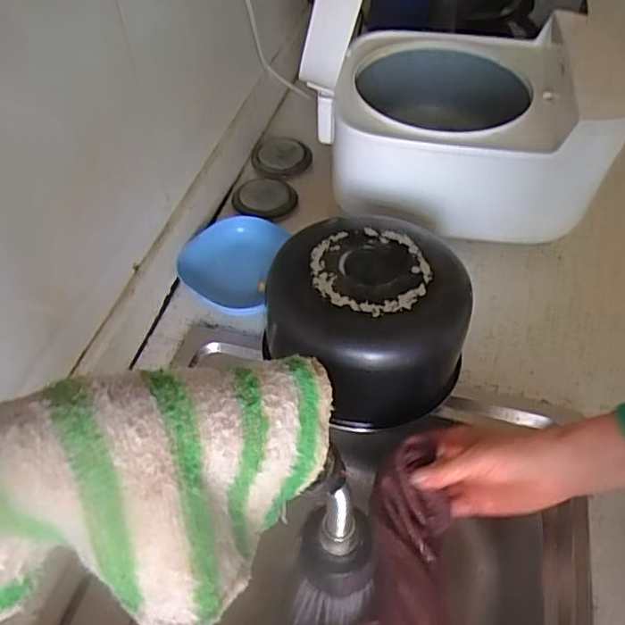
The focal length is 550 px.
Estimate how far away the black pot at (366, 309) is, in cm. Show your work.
Opposite edges: (366, 215), (366, 429)
Real size ≈ 20.3 cm
Size in pixels = 429 - 215 = 214 px
Distance from the camera = focal length * real size / size in pixels = 550 * 20.3 / 214 = 52.2 cm
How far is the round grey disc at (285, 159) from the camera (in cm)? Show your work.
Opposite edges: (251, 156), (312, 156)
Real size ≈ 8.5 cm
Size in pixels = 312 - 251 = 61 px
Distance from the camera = focal length * real size / size in pixels = 550 * 8.5 / 61 = 76.6 cm
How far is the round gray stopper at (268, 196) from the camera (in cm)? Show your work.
Opposite edges: (233, 191), (297, 205)
Real size ≈ 8.5 cm
Size in pixels = sqrt((297 - 233)^2 + (205 - 191)^2) = 66 px
Distance from the camera = focal length * real size / size in pixels = 550 * 8.5 / 66 = 70.8 cm
